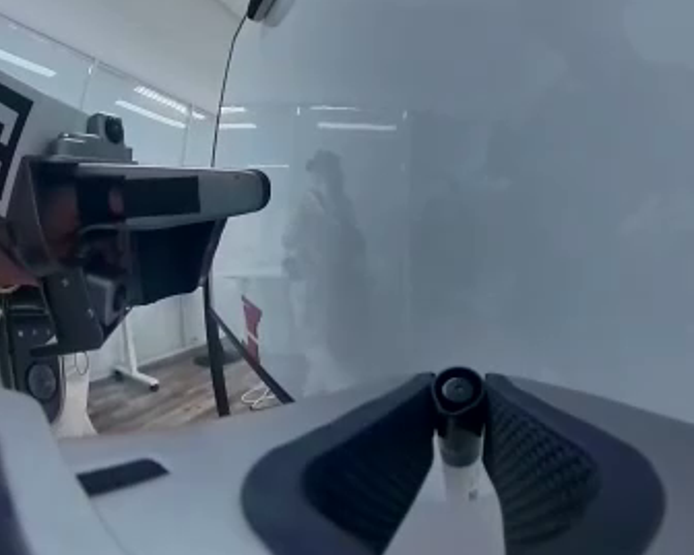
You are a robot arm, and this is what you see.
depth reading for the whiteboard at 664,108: 6.2 centimeters.
